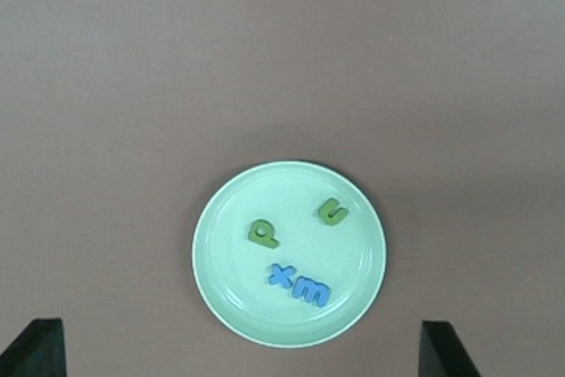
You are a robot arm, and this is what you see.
* **the green plate_width:** 0.199 m
